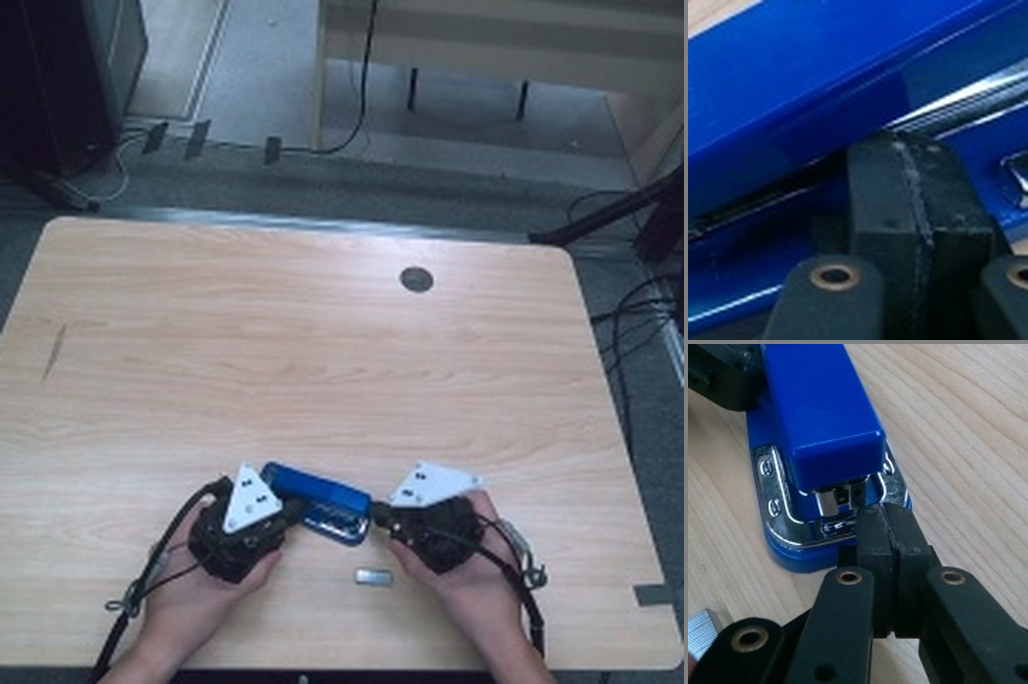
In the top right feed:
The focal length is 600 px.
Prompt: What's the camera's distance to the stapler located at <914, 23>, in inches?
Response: 3.5 in.

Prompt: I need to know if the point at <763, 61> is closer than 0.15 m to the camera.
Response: Yes.

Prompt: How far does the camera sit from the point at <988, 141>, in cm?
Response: 11.9 cm.

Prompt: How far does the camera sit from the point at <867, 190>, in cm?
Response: 7.6 cm.

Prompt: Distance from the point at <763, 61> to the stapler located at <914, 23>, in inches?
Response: 0.9 in.

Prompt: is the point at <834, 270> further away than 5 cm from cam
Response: Yes.

